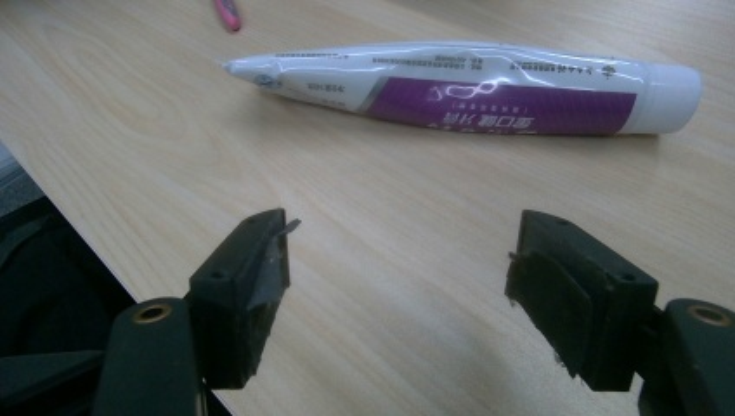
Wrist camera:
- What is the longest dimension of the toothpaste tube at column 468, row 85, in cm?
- 18.6 cm.
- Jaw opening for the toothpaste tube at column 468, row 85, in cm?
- 3.7 cm.
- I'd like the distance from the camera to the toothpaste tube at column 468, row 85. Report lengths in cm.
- 15.9 cm.
